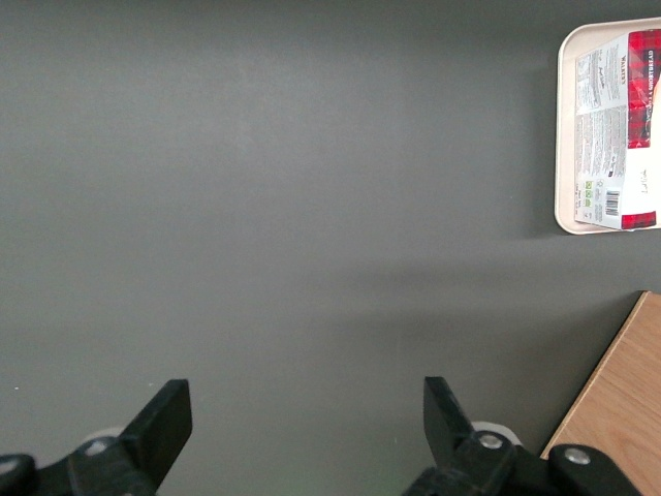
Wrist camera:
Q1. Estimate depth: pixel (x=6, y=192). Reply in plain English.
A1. It's about 56.7 centimetres away.

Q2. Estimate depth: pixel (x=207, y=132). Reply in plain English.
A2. It's about 54.3 centimetres away.

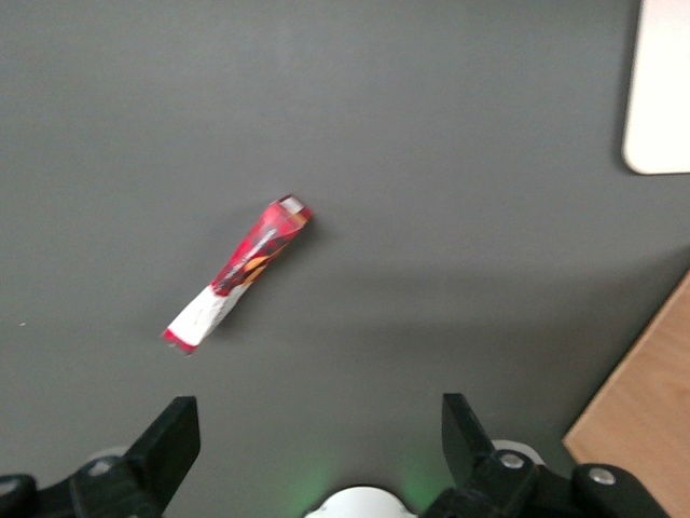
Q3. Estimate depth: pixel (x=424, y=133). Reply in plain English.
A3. It's about 52.2 centimetres away.

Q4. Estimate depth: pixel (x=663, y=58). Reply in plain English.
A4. It's about 49.2 centimetres away.

